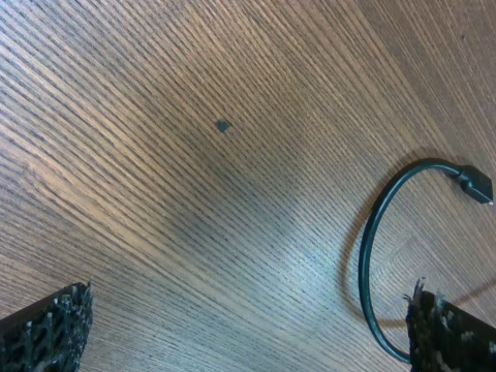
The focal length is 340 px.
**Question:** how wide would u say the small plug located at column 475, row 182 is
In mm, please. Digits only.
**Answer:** 15

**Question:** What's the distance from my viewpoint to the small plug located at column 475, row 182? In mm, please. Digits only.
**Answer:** 185

